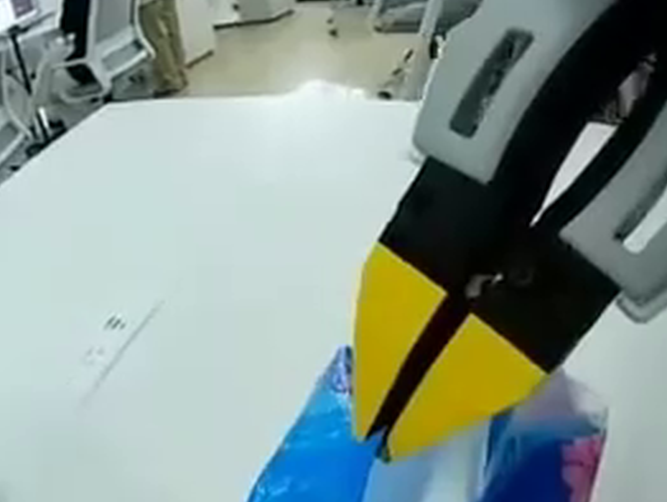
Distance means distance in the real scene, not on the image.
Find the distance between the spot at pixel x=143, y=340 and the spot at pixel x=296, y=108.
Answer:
45.9 cm
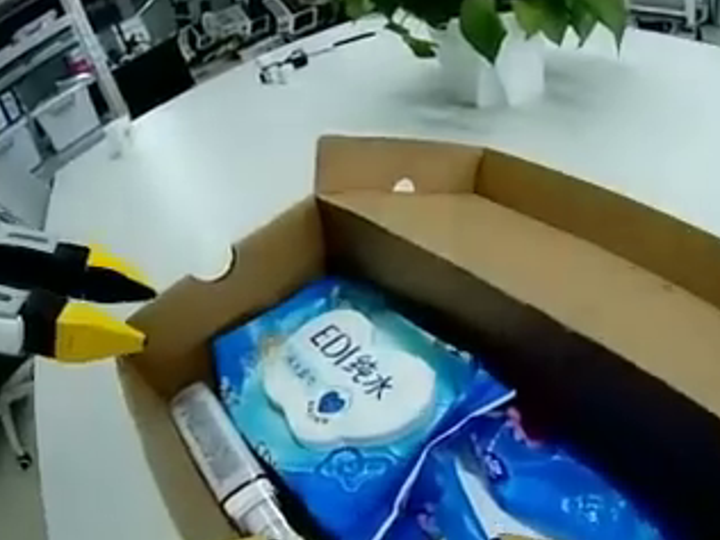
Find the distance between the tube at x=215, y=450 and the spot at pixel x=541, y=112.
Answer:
50.9 cm
